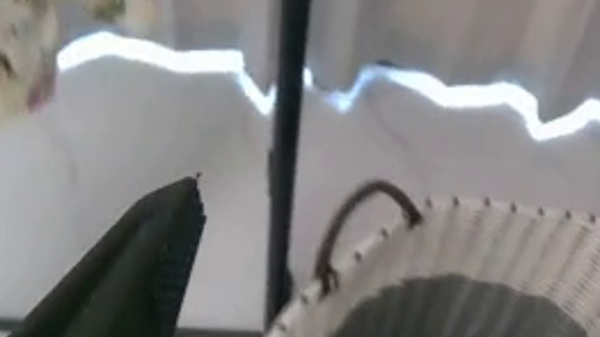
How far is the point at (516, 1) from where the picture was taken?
142cm.
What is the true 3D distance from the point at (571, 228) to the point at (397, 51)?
80cm.
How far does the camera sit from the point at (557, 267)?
87cm.
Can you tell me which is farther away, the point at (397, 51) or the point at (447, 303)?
The point at (397, 51).
